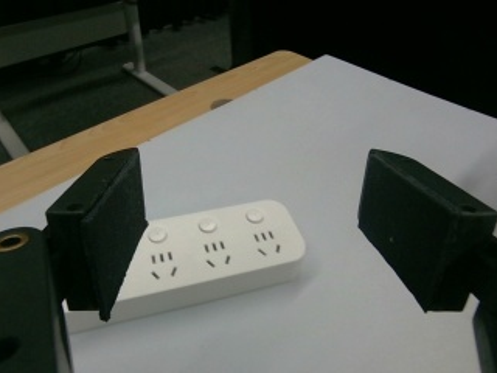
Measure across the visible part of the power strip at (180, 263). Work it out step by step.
True size ~ 7.3 cm
Endpoints: (169, 218), (190, 304)
Apparent size = sqrt((190 - 169)**2 + (304 - 218)**2) = 89 px
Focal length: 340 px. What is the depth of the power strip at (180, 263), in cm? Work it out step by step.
Depth = focal length * true size / apparent size = 340 * 7.3 / 89 = 27.9 cm
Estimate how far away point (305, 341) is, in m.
0.253
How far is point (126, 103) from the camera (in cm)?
168.1
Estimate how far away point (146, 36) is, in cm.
231.7
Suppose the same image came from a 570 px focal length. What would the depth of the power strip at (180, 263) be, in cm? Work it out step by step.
Depth = focal length * true size / apparent size = 570 * 7.3 / 89 = 46.8 cm
